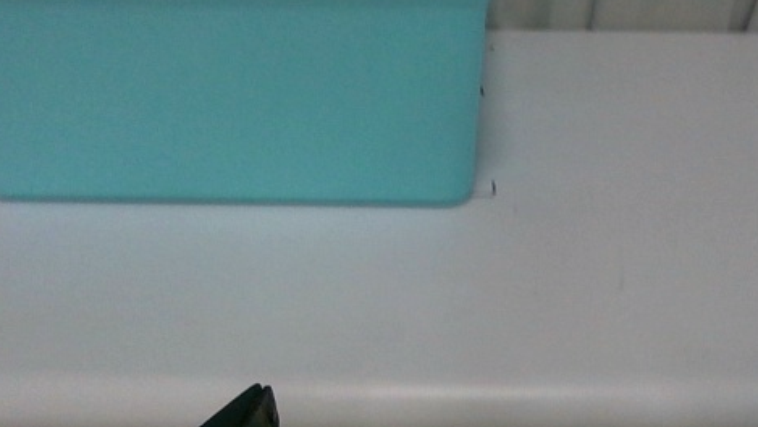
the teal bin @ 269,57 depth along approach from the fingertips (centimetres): 20.4
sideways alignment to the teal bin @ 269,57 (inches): left by 3.7
